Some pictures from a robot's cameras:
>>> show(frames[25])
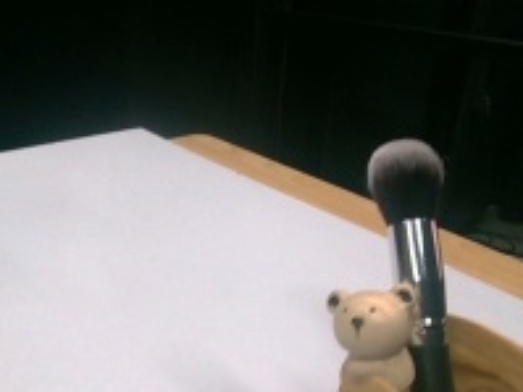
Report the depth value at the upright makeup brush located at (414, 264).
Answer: 23.1 centimeters
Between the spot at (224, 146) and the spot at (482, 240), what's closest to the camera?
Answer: The spot at (224, 146)
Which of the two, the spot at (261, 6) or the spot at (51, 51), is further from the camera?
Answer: The spot at (261, 6)
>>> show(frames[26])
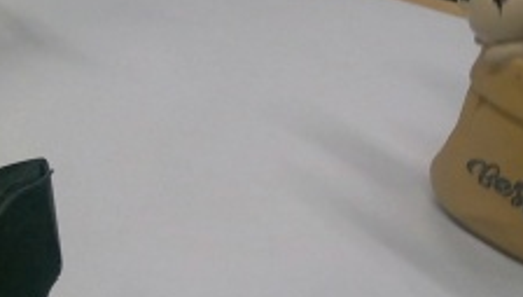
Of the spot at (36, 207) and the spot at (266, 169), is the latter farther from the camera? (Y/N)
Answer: Y
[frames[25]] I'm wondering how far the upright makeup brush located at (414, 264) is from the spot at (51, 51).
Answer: 107.6 centimeters
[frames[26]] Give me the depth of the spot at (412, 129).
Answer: 28.7 centimeters
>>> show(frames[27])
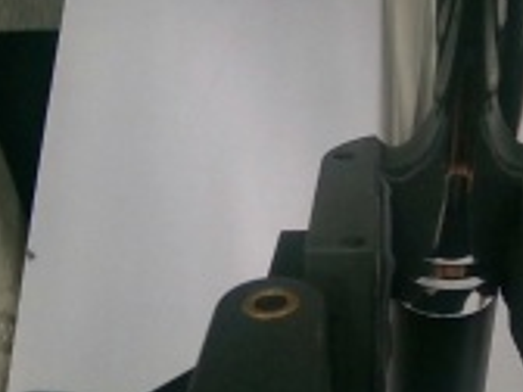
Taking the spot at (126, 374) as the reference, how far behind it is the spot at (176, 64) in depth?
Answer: 3.9 centimeters
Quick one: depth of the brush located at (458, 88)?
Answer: 7.6 centimeters
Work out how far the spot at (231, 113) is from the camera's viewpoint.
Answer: 24.8 centimeters
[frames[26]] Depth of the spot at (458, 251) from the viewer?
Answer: 20.5 centimeters
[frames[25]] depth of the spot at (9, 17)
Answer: 104.9 centimeters
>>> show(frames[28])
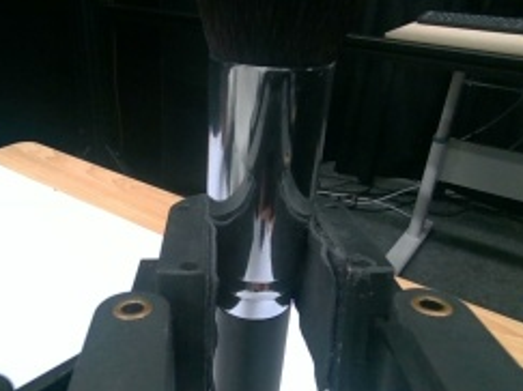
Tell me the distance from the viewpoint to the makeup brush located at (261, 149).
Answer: 8.0 centimeters
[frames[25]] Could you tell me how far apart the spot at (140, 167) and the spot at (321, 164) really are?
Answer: 117.3 centimeters
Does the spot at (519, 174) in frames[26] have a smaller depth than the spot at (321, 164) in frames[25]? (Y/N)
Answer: Y
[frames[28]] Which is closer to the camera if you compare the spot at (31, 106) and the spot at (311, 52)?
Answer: The spot at (311, 52)
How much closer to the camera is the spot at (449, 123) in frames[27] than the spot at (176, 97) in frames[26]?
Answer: 24.2 centimeters
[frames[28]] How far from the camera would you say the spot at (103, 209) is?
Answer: 48.7 centimeters
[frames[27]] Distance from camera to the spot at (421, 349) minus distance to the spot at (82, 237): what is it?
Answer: -14.4 centimeters
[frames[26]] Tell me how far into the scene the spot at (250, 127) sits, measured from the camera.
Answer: 28.9 centimeters
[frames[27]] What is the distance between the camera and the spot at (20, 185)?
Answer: 32.2 centimeters
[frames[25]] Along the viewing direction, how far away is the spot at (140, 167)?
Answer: 60.9 centimeters
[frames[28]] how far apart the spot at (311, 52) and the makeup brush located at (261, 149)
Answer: 1.7 centimeters
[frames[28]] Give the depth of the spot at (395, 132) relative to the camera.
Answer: 193.2 centimeters
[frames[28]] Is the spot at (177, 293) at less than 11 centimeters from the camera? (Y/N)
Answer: Y
